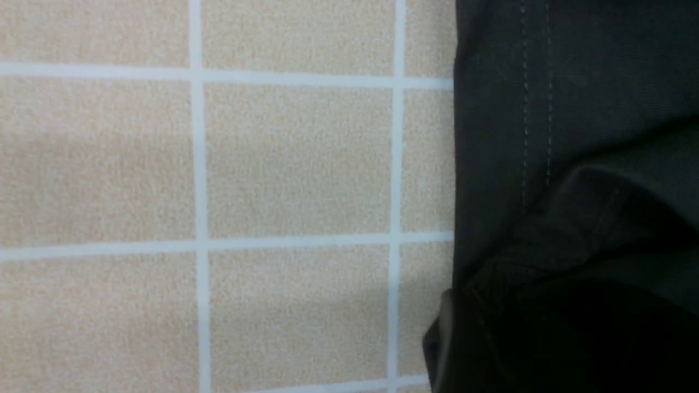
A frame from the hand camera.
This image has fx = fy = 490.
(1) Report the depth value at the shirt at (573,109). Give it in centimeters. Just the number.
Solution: 12.4
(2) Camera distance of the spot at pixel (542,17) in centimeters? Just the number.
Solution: 11.9
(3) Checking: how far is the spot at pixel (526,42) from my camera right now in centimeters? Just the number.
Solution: 12.0
